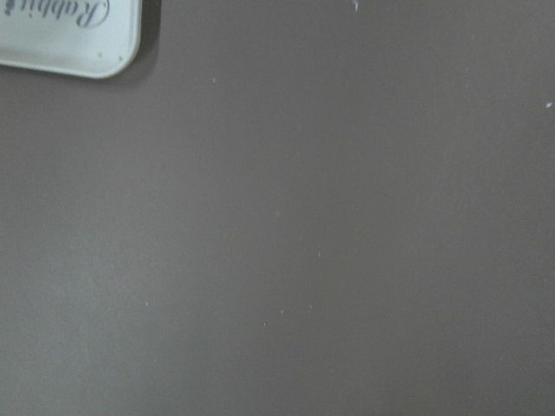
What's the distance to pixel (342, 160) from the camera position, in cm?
I'd say 30.3 cm.

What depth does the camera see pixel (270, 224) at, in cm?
Around 32.5 cm.

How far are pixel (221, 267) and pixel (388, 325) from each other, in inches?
About 5.8 in, straight-line.

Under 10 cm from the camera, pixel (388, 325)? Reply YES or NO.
NO

